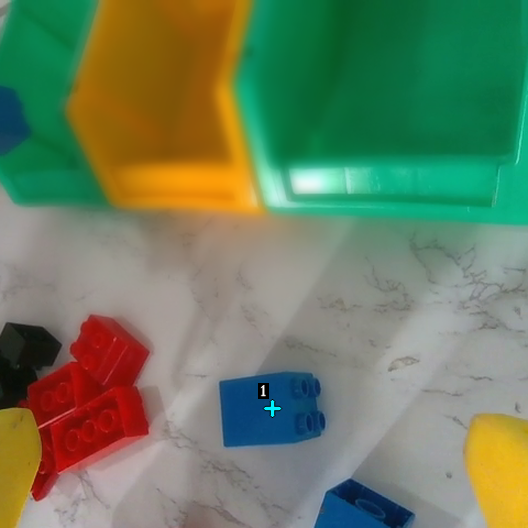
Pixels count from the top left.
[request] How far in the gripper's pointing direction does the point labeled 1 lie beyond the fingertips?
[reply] roughly 0.085 meters
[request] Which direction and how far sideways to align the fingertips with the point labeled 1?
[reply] right by 0.009 meters
